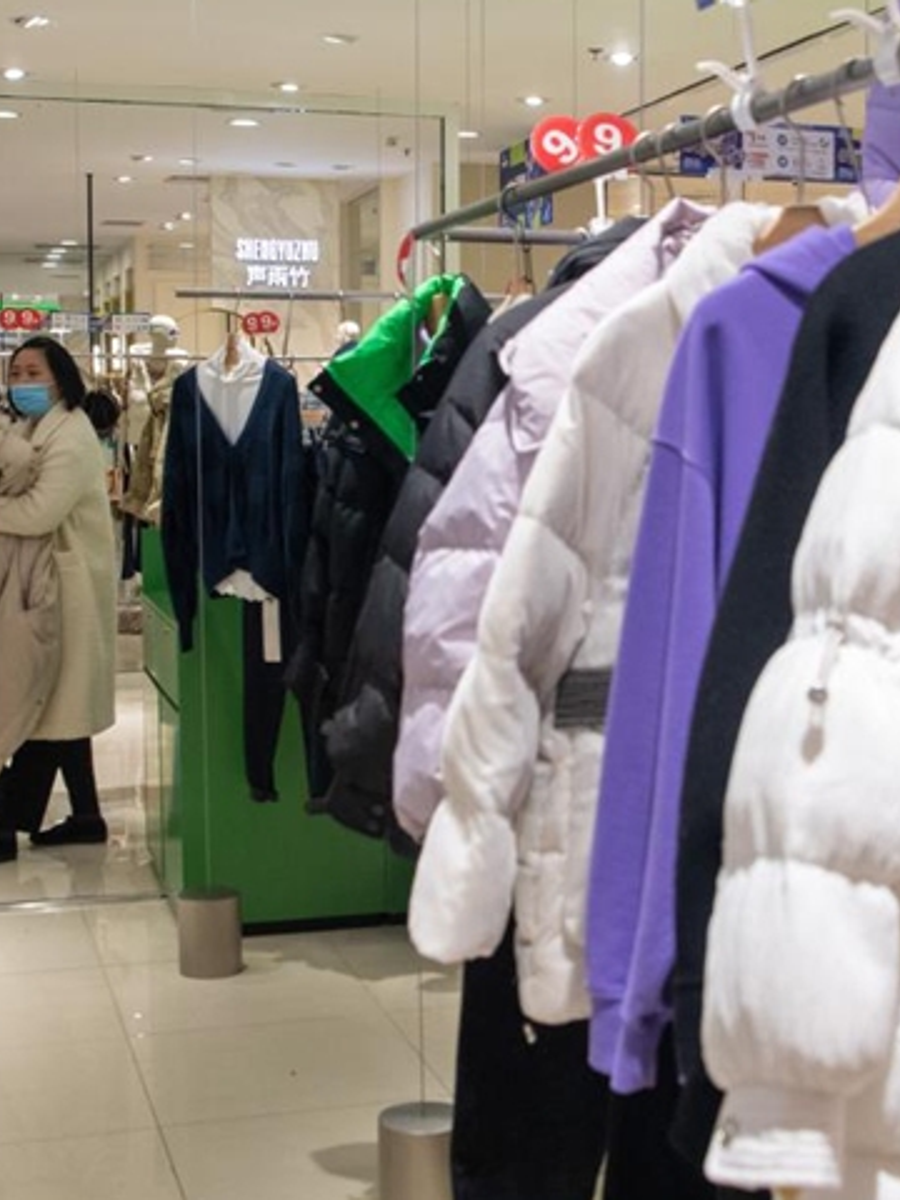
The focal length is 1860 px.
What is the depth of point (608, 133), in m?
3.443
